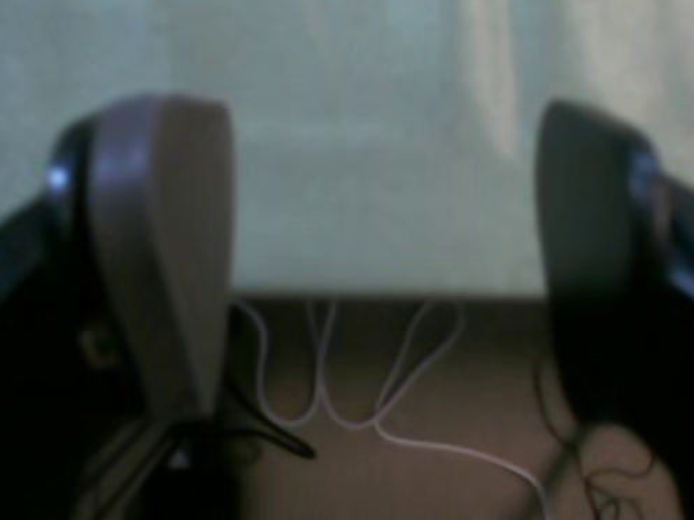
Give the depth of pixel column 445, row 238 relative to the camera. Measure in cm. 21
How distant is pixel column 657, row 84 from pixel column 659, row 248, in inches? 6
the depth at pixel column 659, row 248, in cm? 8
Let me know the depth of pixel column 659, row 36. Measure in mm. 208
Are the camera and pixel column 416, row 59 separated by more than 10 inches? no
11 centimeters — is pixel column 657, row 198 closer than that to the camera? yes
